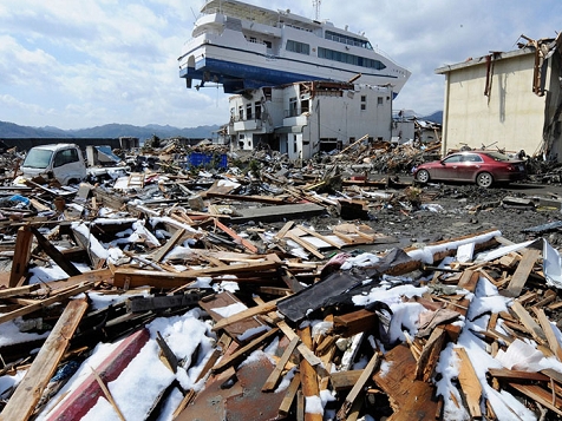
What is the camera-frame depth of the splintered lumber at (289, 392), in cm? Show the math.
Edges: (299, 373), (281, 415)
Real size across the line of sight ~ 34.0 cm
Apparent size = sqrt((299 - 281)**2 + (415 - 373)**2) = 46 px
Focal length ~ 340 px
Distance = focal length * real size / apparent size = 340 * 34.0 / 46 = 251.3 cm
